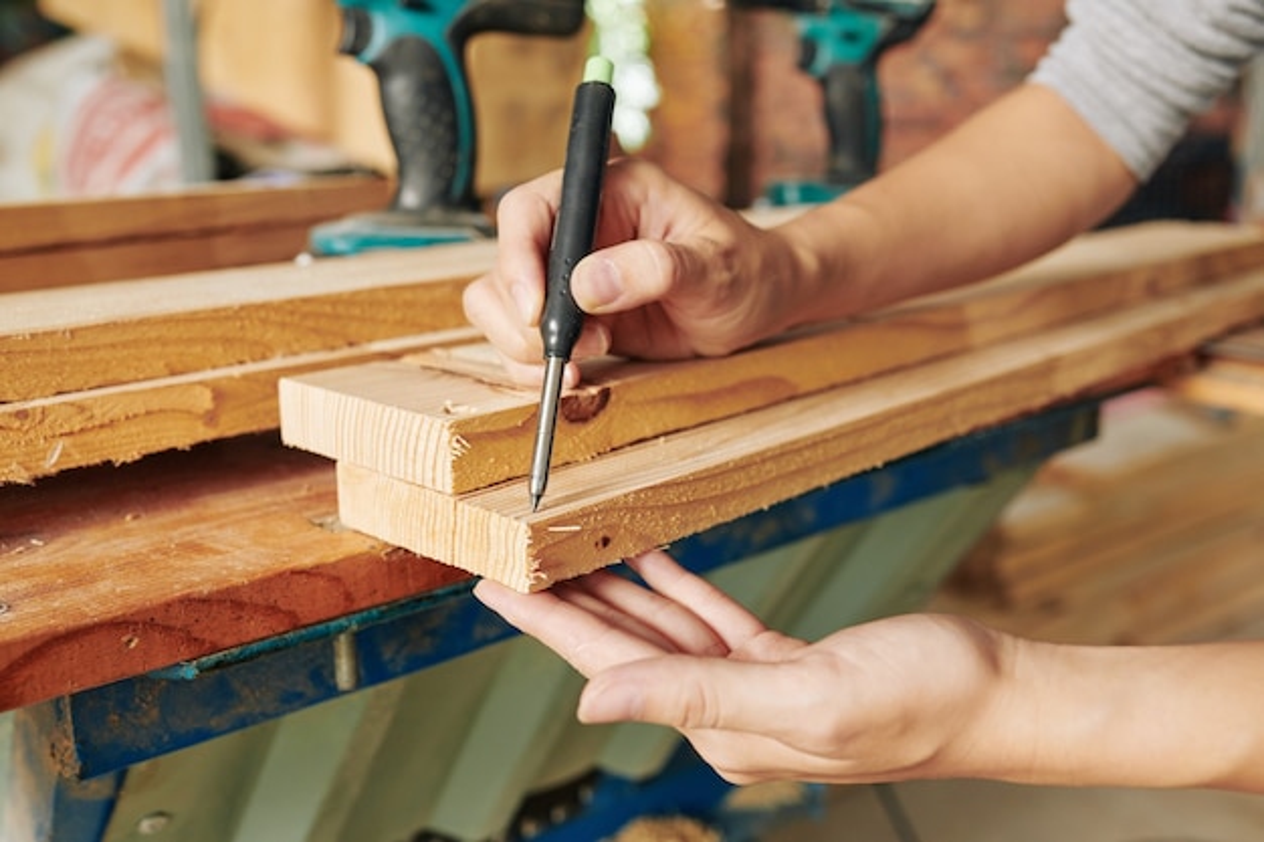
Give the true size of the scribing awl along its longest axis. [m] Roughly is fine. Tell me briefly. About 0.15 meters.
